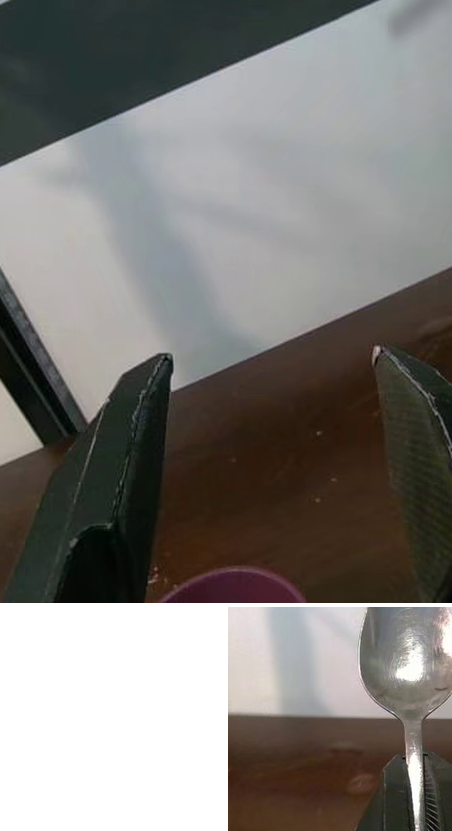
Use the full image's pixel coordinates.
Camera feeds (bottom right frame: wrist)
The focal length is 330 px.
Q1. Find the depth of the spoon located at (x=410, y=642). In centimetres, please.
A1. It's about 12.0 cm away.

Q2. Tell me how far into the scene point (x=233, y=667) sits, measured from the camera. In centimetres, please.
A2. Approximately 91.0 cm.

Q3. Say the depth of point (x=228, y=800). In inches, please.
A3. It's roughly 14.5 in from the lens.

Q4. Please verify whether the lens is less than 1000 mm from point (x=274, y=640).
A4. yes

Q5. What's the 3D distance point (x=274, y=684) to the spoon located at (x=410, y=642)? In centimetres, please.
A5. My estimate is 82.2 cm.

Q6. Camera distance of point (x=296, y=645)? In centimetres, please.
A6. I'd estimate 85.7 cm.

